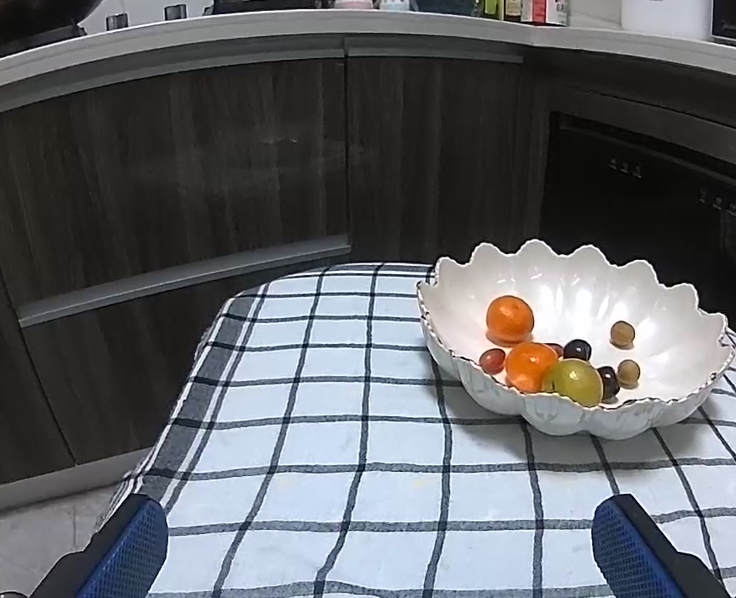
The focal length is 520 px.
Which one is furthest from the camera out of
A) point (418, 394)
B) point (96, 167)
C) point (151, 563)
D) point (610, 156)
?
point (610, 156)

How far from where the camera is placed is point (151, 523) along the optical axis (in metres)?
0.096

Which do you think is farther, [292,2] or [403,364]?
[292,2]

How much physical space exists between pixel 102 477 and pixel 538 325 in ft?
2.817

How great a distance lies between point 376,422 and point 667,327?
0.307m

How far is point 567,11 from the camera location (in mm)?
932

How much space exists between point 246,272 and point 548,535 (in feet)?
2.196

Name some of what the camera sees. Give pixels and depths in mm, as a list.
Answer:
- white counter (235,30): 660 mm

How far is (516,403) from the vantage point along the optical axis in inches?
13.33

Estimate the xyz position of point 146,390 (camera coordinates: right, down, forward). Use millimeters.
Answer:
(-397, 157, 855)

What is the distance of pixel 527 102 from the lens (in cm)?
93.5

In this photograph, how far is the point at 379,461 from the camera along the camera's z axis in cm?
35.3

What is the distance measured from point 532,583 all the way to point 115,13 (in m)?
1.355

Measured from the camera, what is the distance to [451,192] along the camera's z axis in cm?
95.2

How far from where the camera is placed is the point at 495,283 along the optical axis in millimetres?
529

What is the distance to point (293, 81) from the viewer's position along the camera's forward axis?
0.750 m

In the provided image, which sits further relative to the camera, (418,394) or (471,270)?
(471,270)

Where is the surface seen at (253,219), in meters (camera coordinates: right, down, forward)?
(-0.185, -0.130, 0.821)
